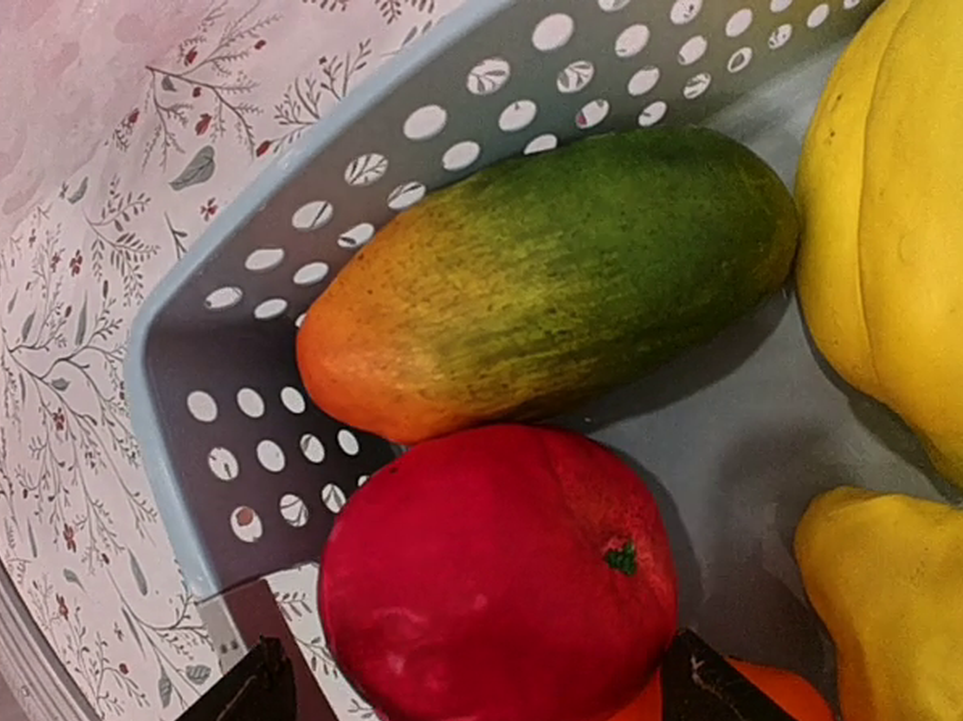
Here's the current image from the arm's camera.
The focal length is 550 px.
How far the fingers are from the red fruit seen at (500,587)? In cm, please.

around 2.2 centimetres

